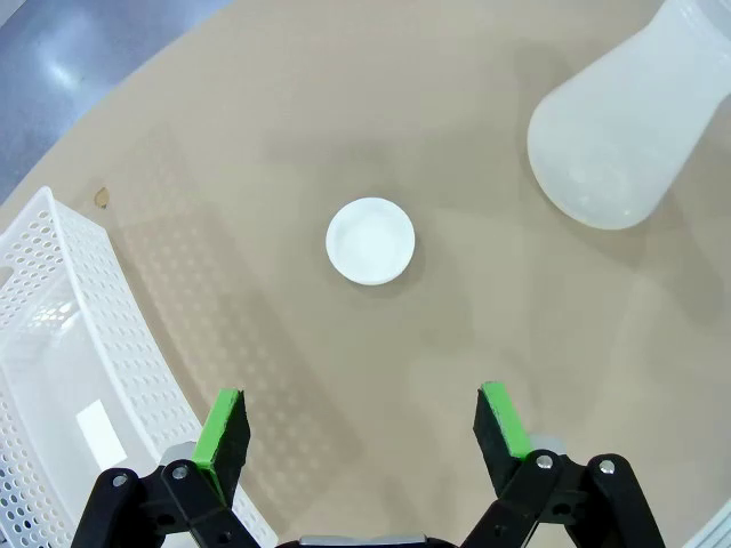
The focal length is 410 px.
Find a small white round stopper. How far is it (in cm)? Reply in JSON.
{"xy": [370, 241], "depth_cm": 25.2}
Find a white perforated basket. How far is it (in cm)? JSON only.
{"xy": [70, 343], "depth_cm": 27.1}
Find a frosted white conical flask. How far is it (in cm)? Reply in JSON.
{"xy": [621, 138], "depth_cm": 17.0}
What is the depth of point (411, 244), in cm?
25.0
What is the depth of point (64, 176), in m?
0.292
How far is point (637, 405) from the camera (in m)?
0.225
